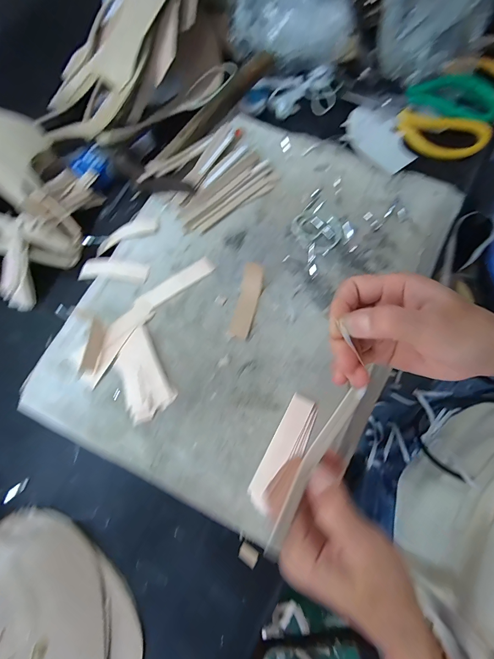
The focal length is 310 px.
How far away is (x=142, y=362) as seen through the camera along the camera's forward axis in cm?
30.3

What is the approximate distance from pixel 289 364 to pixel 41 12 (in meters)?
0.565

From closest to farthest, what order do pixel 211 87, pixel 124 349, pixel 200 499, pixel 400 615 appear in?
pixel 400 615 → pixel 200 499 → pixel 124 349 → pixel 211 87

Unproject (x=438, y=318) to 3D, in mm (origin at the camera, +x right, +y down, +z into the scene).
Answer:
(115, -6, 186)

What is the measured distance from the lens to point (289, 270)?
32.2 centimetres

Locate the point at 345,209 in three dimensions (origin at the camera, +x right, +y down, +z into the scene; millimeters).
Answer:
(107, -131, 340)

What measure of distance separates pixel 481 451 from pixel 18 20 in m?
0.747

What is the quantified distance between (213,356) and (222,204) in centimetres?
17.0

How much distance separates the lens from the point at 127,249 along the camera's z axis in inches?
13.46

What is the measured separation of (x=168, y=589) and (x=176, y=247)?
1.076ft

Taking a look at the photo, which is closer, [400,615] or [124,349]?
[400,615]

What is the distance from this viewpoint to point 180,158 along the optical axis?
0.356m

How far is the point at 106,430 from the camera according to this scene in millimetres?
291

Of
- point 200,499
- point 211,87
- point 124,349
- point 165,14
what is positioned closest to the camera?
point 200,499

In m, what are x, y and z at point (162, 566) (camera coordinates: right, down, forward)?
(-0.077, 0.217, 0.284)

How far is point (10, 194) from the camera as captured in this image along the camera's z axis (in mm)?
337

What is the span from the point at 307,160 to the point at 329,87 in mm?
137

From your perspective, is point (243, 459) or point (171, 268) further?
point (171, 268)

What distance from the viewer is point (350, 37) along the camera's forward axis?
1.201 ft

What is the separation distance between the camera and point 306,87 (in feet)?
1.373

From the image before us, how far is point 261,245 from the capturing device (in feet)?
1.090

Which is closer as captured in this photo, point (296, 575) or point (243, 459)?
point (296, 575)

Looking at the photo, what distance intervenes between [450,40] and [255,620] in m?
0.667
